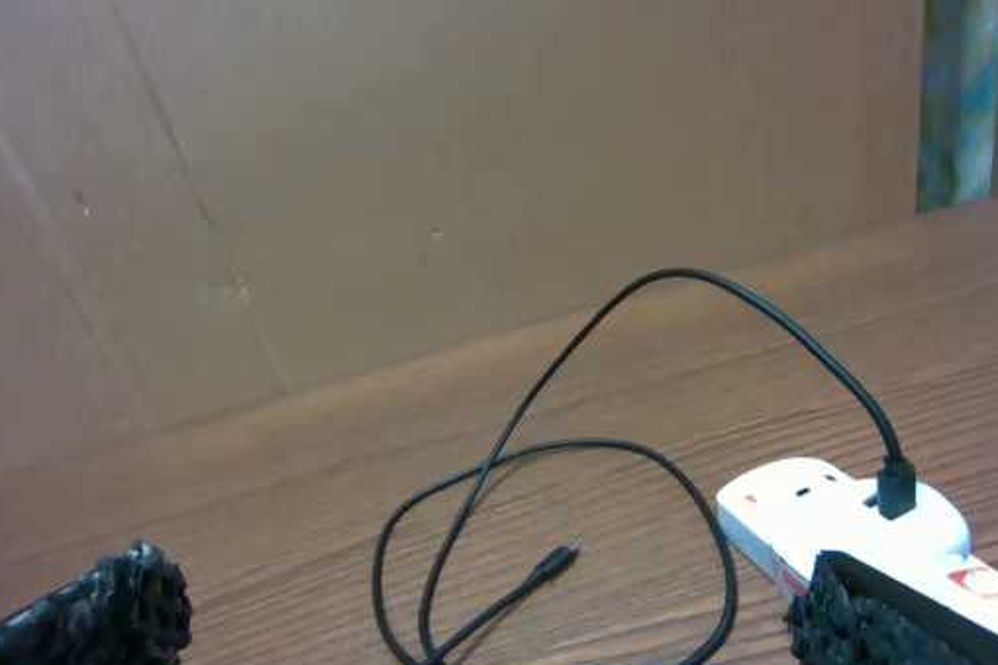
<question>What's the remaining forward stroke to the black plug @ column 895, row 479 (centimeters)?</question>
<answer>Around 14.4 centimeters to go.</answer>
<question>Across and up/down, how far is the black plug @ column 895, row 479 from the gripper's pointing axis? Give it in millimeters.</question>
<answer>It's 161 millimeters to the right and 85 millimeters down in the gripper's frame.</answer>
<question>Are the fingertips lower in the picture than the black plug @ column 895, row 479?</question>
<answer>Yes.</answer>
